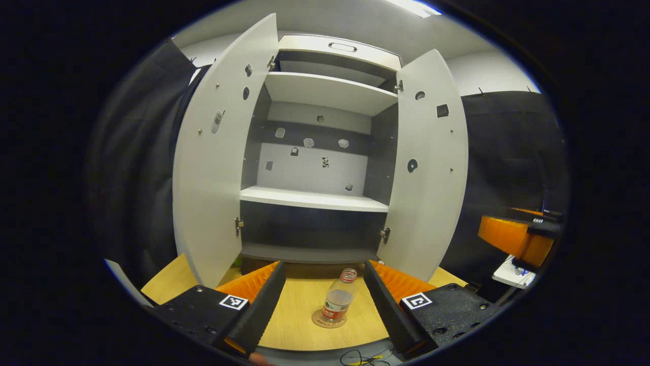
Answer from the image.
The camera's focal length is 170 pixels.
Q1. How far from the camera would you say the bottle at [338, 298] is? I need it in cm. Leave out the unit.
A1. 25.5

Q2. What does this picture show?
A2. It shows a gripper's wide-angle view of a bottle on a wooden surface in front of an open white cabinet.

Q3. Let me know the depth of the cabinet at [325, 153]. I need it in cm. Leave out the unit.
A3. 72.3

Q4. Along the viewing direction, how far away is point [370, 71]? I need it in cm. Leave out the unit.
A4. 51.4

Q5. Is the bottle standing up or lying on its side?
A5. The bottle is standing upright.

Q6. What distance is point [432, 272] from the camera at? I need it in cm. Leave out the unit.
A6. 25.6

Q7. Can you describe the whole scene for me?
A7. A fisheye view shows a white cabinet with both doors swung open, revealing shelves and a scattering of small stickers or patches. In front of it, a clear bottle with a reddish cap and label stands on a light wooden surface between black and orange gripper fingers. Dark coverings hang on either side of the cabinet.

